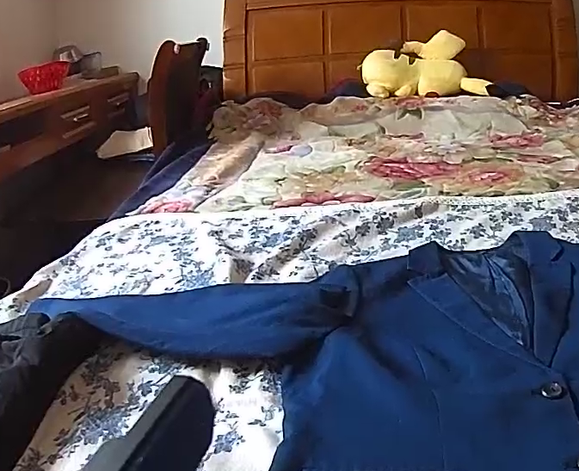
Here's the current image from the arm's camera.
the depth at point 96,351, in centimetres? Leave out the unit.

60.2

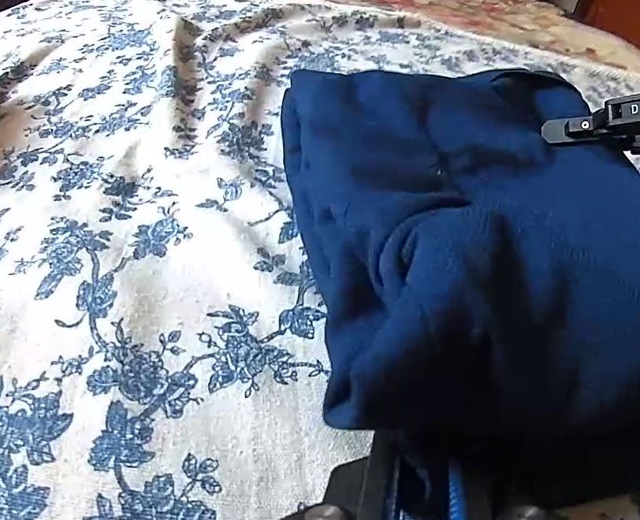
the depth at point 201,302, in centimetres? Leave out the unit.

18.1

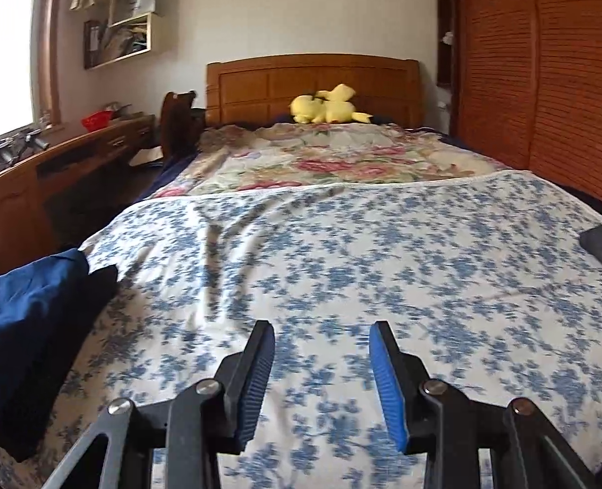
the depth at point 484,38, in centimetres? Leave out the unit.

112.9

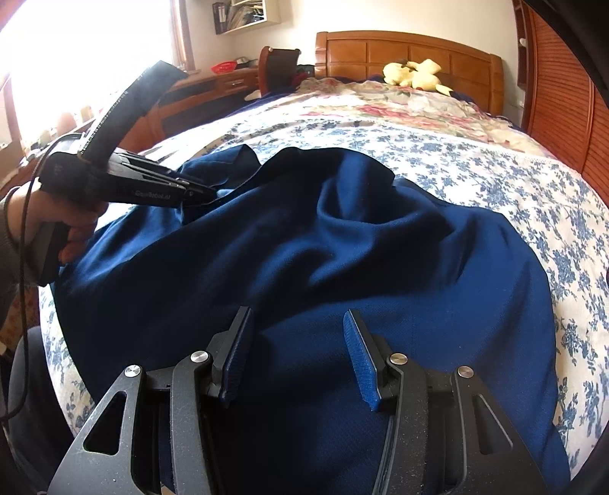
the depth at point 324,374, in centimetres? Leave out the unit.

10.6

